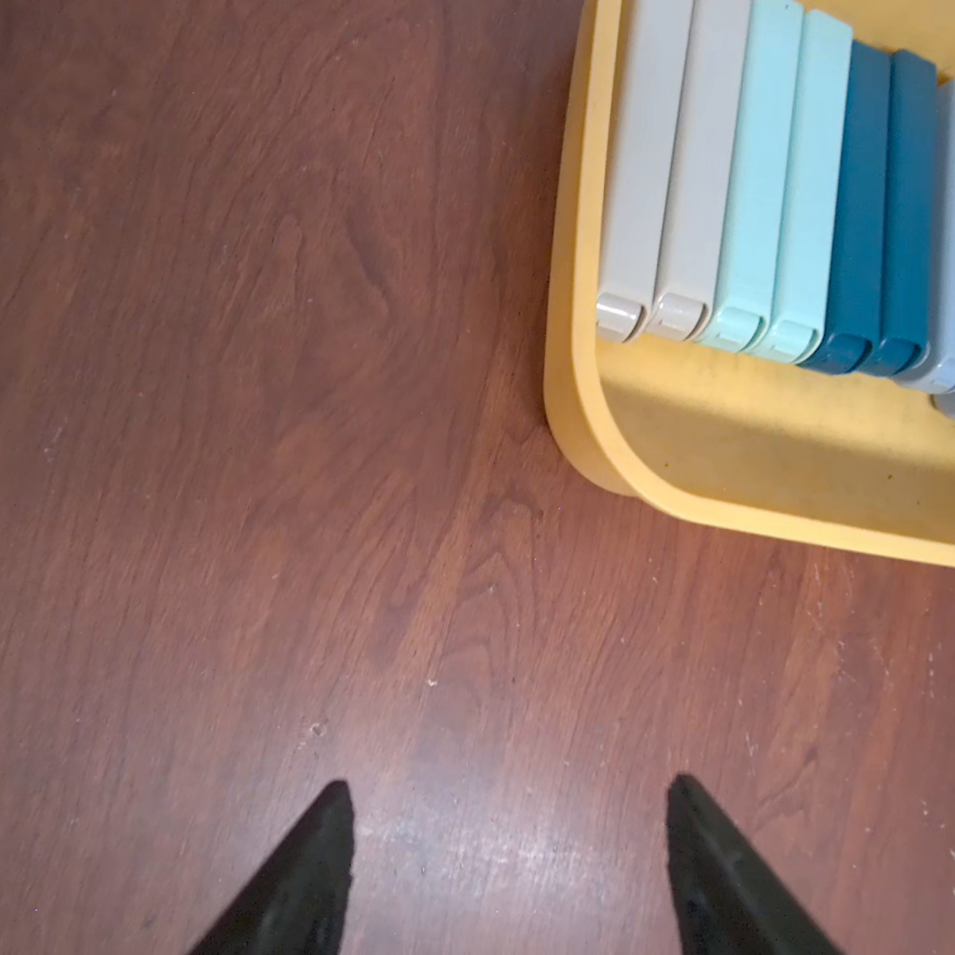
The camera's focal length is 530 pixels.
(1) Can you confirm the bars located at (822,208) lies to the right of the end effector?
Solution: Yes.
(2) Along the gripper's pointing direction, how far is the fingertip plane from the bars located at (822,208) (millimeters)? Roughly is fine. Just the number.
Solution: 200
